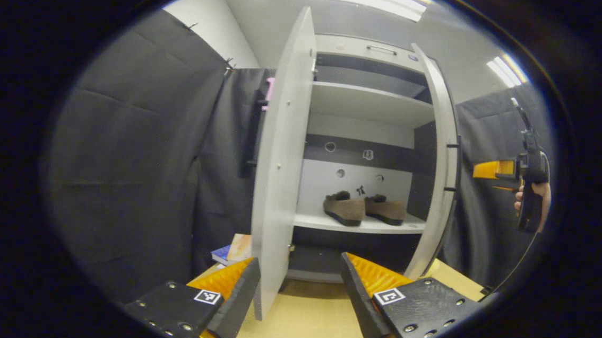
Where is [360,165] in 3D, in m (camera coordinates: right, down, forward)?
(0.252, -0.020, 0.692)

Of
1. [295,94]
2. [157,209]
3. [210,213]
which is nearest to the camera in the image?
[295,94]

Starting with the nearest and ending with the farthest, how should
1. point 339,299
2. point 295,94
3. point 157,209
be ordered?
point 295,94 < point 339,299 < point 157,209

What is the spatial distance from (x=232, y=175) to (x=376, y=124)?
77.8cm

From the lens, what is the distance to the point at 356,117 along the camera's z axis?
694 millimetres

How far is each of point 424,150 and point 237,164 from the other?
36.32 inches

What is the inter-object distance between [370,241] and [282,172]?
65.7 cm

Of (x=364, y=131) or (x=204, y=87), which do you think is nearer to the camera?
(x=364, y=131)

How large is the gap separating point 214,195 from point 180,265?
1.929 feet

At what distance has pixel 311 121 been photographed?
2.382ft

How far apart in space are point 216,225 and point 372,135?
0.98 meters

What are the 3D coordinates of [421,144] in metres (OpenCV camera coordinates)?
(0.523, -0.125, 0.594)

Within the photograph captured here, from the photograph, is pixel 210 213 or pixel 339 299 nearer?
pixel 339 299

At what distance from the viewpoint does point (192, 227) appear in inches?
33.98

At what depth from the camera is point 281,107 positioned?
195 millimetres

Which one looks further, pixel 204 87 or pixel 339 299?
pixel 204 87

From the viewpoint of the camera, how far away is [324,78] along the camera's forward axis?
63.2 cm

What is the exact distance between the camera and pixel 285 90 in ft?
0.65

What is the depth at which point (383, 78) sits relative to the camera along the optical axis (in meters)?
0.54

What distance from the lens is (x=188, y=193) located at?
83.4 cm

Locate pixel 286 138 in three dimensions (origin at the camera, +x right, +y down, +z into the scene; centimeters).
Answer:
(-2.1, -5.0, 24.1)

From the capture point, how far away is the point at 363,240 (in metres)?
0.67

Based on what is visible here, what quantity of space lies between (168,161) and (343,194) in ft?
2.89
